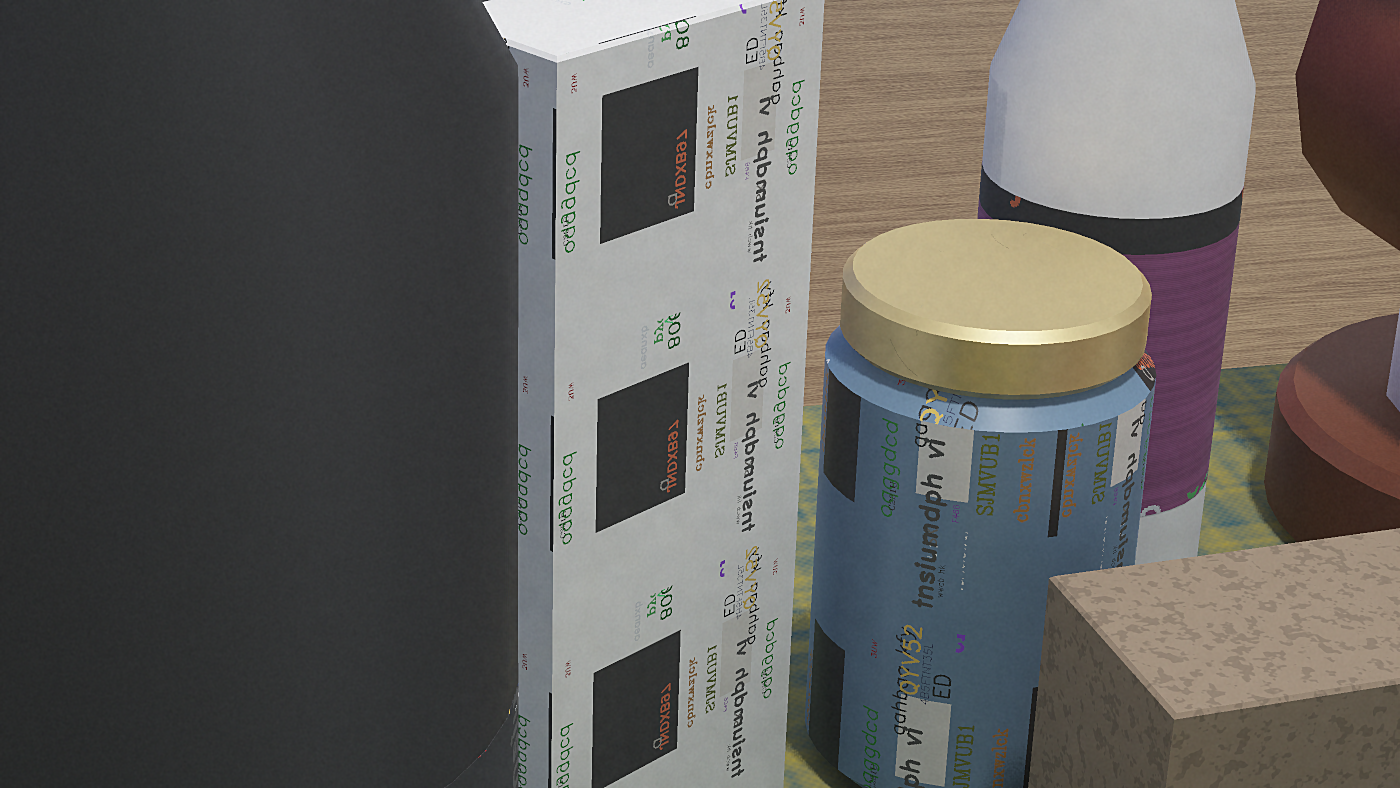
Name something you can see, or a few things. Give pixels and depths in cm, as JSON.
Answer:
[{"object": "jar", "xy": [966, 488], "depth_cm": 53.8}]

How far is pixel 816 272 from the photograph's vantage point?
297.4 centimetres

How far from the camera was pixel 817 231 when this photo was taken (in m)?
3.085

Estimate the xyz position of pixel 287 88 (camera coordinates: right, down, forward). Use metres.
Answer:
(-0.041, -0.030, 0.264)

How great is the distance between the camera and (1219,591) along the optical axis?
0.526 metres

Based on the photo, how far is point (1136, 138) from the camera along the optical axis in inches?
22.84

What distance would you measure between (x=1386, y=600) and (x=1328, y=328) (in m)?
2.416

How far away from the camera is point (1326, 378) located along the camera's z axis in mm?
707

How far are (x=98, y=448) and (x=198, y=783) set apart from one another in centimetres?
4.2

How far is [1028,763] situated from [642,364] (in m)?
0.139

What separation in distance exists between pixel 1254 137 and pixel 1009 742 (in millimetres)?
2961

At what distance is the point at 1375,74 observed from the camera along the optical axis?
0.663 m

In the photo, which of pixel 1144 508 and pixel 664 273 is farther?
pixel 1144 508

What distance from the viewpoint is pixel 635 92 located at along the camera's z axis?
46.5 cm

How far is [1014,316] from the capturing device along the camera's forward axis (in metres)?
0.534

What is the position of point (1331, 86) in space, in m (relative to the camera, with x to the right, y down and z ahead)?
(0.161, -0.078, 0.679)

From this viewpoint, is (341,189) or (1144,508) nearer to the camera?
(341,189)

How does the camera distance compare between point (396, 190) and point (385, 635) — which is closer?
point (396, 190)
